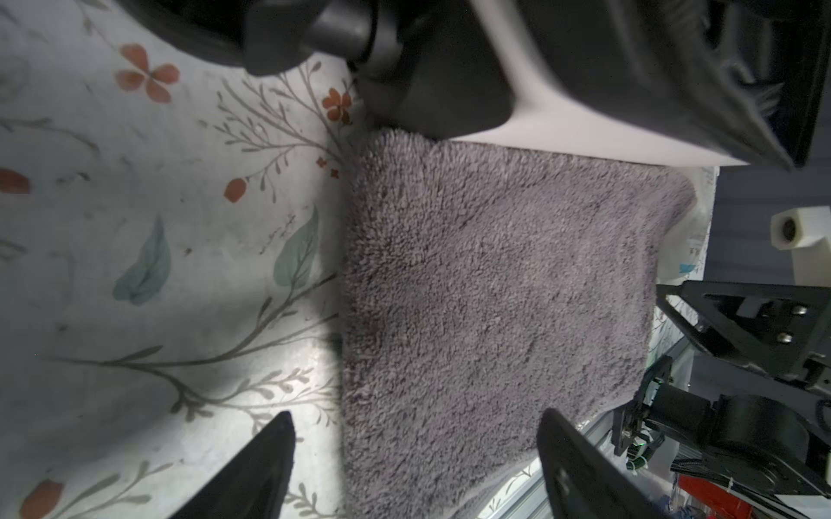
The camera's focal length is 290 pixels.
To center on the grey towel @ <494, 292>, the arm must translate right.
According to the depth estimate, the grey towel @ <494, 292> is 14.7 cm from the camera.
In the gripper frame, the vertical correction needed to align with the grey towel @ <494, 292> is 0.8 cm up.
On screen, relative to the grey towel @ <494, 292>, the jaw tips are lower.
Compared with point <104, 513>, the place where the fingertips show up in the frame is higher.
